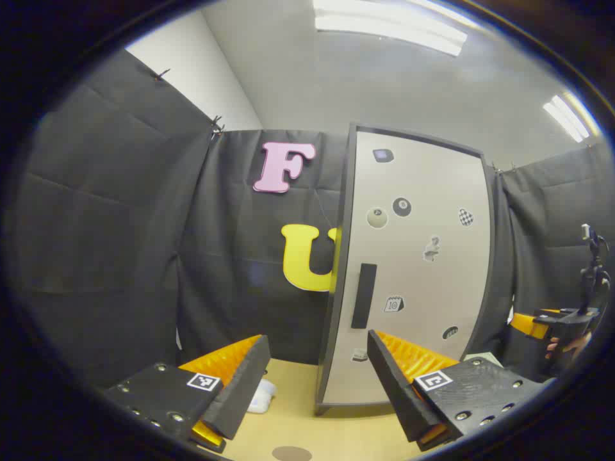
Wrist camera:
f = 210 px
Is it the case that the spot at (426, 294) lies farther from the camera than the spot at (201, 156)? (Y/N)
N

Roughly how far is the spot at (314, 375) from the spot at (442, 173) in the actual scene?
About 1.005 m

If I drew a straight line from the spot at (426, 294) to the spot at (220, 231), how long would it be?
About 0.904 m

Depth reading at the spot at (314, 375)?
About 0.711 m

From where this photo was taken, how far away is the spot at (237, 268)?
About 0.902 m

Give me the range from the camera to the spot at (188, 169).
About 0.943 m

